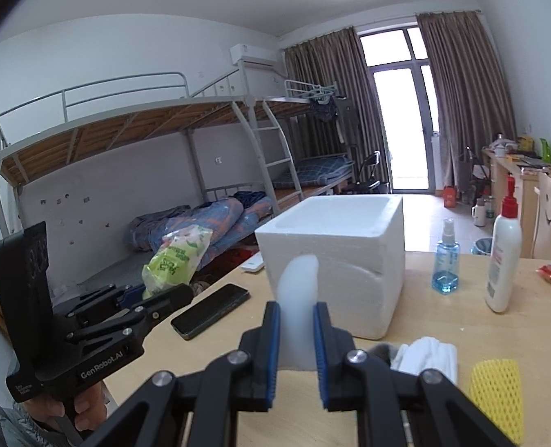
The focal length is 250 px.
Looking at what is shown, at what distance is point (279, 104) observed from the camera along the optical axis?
2.40 m

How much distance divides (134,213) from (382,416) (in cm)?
248.7

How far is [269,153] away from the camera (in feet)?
11.68

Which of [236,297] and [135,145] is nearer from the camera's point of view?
[236,297]

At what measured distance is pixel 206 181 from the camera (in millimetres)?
2764

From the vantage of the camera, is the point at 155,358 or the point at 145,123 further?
the point at 145,123

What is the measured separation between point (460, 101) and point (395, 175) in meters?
1.56

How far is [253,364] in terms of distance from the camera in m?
0.07

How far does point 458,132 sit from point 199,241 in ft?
11.48

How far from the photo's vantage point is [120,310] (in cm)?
18.7

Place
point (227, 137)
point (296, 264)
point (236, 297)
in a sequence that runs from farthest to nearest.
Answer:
point (227, 137)
point (236, 297)
point (296, 264)

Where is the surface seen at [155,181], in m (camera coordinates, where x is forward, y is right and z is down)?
(2.279, -1.205, -0.433)

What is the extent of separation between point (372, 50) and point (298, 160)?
2.21 metres

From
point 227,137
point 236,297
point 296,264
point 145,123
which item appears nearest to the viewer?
point 296,264

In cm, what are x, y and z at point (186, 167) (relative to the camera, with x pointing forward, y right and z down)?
(255.6, -96.7, -61.2)

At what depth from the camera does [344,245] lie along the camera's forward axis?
0.27 metres

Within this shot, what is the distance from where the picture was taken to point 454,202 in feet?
8.18

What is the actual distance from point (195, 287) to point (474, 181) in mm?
3044

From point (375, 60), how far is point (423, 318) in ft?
12.81

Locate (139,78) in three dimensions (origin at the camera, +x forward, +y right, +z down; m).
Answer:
(2.005, -1.439, -1.539)

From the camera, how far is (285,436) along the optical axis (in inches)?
7.51

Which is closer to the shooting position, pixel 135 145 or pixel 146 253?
pixel 146 253

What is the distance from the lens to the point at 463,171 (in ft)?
7.71
